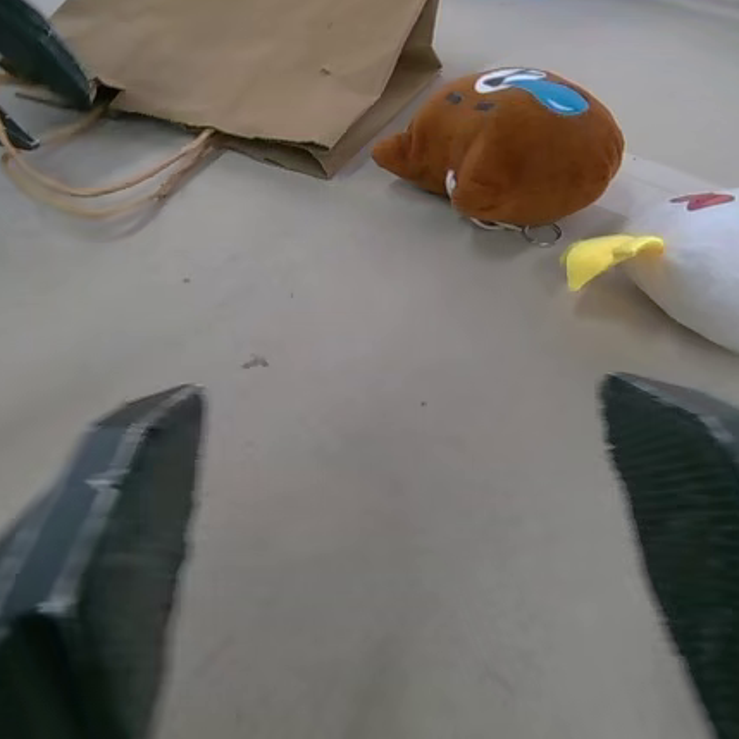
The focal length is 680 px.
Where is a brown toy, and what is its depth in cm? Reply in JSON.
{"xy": [515, 143], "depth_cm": 25.2}
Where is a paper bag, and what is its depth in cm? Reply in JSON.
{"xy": [279, 42], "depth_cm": 35.7}
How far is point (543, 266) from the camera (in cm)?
26.5
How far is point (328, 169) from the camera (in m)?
0.309
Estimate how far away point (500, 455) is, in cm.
19.6
